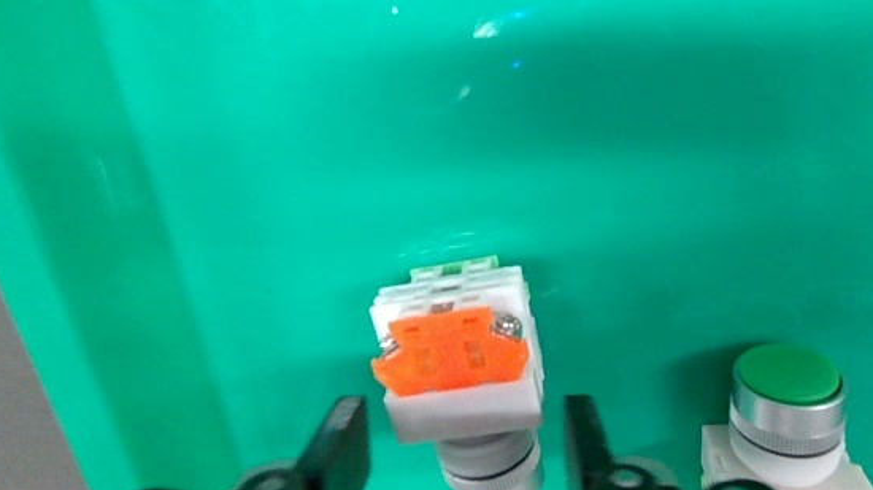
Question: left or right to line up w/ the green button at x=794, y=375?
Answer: right

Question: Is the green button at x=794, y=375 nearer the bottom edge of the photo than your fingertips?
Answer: no

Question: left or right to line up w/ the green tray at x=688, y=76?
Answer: right

